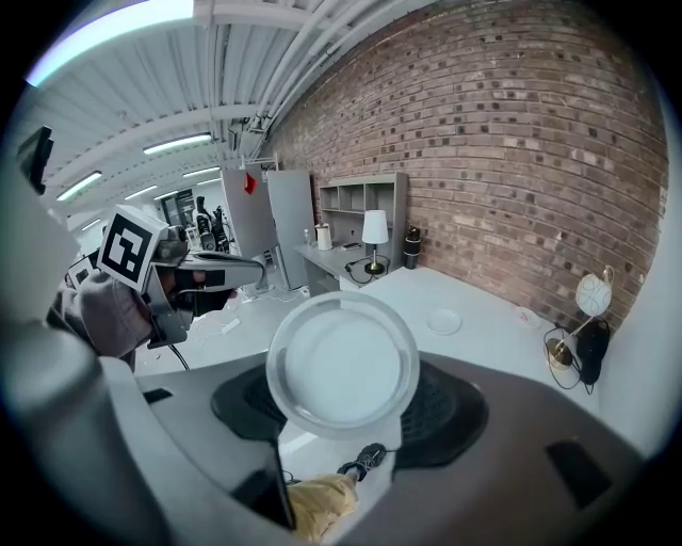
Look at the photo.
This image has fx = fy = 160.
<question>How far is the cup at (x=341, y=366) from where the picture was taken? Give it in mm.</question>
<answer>69 millimetres</answer>
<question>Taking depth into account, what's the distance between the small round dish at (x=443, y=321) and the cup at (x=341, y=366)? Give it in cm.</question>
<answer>66.8 centimetres</answer>
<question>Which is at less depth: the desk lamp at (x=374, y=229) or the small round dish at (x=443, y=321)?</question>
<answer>the small round dish</answer>
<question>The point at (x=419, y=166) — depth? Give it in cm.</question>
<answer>79.4 centimetres</answer>
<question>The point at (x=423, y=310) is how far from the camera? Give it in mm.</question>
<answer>652 millimetres</answer>
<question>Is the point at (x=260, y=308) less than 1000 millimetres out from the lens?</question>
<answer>no</answer>
